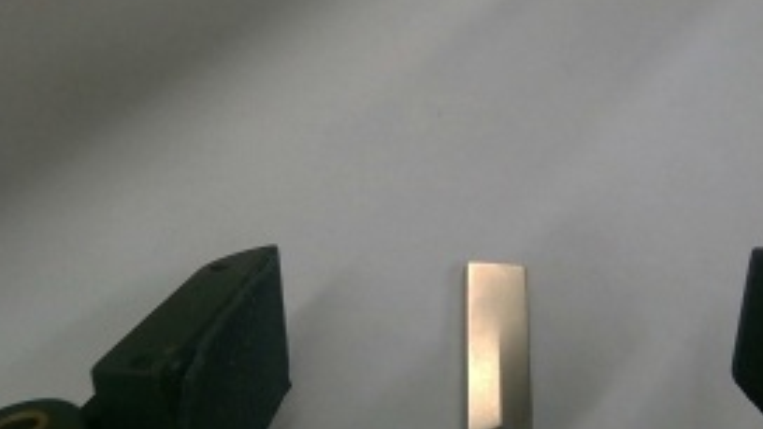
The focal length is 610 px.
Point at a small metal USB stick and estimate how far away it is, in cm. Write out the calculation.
Position in the image: (497, 363)
Edges: (467, 366), (528, 364)
Size in the image = √((528 - 467)² + (366 - 364)²) = 61 px
Actual size ≈ 1.2 cm
Depth = focal length · actual size / size in the image = 610 · 1.2 / 61 = 12.0 cm
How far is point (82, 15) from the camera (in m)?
0.13
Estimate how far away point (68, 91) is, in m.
0.13
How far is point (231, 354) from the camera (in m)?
0.07
